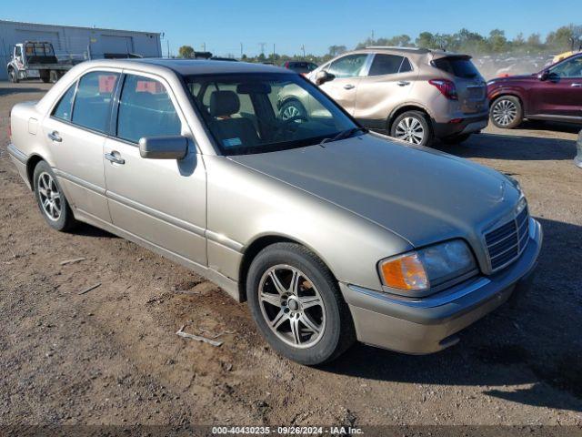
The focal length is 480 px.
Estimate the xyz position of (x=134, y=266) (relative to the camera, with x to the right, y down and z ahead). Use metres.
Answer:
(-1.34, 0.41, 4.15)

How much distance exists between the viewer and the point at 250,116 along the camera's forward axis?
357 centimetres

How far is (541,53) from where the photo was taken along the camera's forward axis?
34.9 meters

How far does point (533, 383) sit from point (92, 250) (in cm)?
368

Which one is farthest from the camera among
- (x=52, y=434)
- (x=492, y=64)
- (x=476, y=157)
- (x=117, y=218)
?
(x=492, y=64)

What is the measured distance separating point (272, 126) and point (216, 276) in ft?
3.92

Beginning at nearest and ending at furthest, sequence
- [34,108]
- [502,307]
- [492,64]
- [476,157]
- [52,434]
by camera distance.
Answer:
1. [52,434]
2. [502,307]
3. [34,108]
4. [476,157]
5. [492,64]

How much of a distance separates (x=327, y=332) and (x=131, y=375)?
1.16 metres

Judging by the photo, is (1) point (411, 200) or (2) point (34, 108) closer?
(1) point (411, 200)

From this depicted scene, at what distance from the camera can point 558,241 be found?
4602mm

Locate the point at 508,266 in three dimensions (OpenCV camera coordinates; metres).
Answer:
(1.25, 0.27, 2.79)

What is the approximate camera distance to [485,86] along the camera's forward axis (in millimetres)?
8391

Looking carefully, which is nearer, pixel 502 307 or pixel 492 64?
pixel 502 307

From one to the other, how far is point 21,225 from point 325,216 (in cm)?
394

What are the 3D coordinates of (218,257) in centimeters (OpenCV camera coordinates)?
(-46, 25, 310)

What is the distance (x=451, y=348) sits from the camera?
3053 mm

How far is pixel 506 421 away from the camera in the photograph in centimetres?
247

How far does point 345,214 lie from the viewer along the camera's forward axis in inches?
99.7

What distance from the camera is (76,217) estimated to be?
4.44 m

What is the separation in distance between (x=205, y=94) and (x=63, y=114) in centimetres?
168

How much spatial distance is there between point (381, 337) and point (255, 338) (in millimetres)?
980

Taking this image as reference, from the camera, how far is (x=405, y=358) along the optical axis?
117 inches

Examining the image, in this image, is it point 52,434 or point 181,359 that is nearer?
point 52,434
